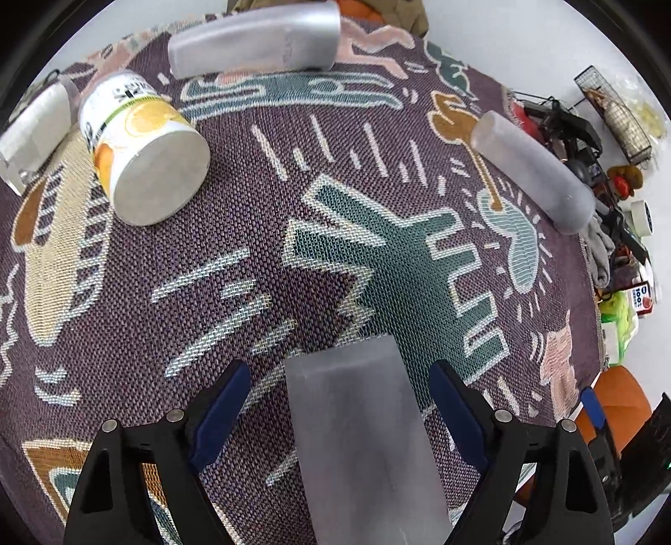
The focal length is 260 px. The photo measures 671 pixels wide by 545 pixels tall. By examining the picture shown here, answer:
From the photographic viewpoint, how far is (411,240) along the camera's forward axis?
17.7 cm

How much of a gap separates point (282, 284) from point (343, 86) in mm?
210

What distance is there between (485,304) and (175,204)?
0.235 metres

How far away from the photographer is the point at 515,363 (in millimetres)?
180

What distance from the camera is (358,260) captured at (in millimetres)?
161

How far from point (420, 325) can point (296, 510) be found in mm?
147

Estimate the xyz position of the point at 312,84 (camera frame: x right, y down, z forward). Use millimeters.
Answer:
(-24, -196, 186)

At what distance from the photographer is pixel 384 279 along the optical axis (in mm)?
163

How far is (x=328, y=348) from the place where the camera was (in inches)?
5.71

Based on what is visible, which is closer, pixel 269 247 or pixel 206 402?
pixel 206 402

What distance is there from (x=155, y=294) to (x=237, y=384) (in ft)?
0.253

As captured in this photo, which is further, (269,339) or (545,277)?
(545,277)

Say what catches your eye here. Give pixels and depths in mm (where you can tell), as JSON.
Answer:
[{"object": "patterned tablecloth", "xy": [377, 259], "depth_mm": 165}, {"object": "frosted cup", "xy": [360, 439]}]

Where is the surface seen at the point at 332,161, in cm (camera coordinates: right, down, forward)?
(-0.4, -9.4, 17.1)

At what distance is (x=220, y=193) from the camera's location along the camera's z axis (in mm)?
143

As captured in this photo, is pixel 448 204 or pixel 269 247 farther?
pixel 448 204

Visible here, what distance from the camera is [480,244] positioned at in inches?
7.92

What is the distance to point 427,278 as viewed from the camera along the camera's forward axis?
0.174m
